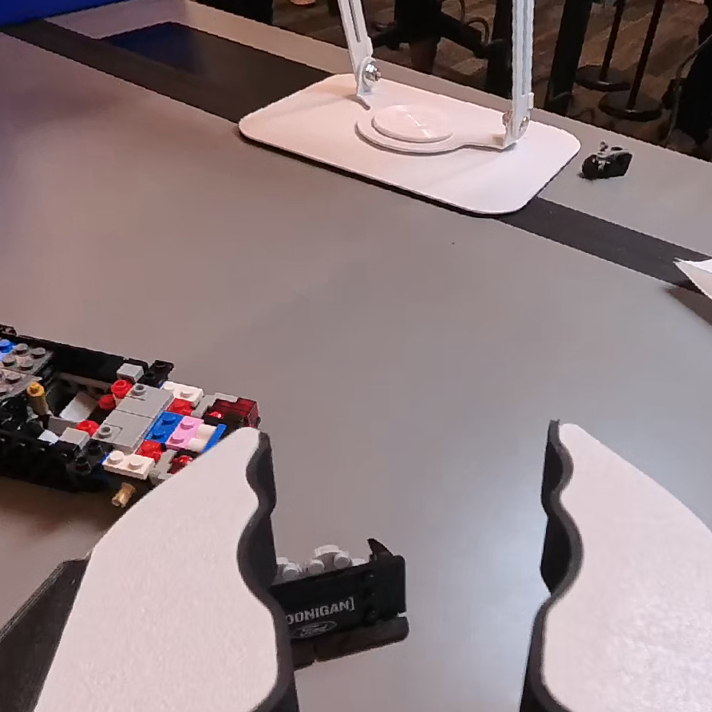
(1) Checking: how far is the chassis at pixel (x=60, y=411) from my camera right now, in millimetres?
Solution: 276 millimetres
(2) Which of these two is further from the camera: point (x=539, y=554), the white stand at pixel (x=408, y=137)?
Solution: The white stand at pixel (x=408, y=137)
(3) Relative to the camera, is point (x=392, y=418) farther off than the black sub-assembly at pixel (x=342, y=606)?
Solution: Yep
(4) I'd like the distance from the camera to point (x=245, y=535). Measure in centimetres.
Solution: 9.5 centimetres
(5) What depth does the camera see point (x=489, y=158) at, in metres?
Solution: 0.494 metres
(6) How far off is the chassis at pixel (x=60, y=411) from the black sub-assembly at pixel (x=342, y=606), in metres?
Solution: 0.151 metres
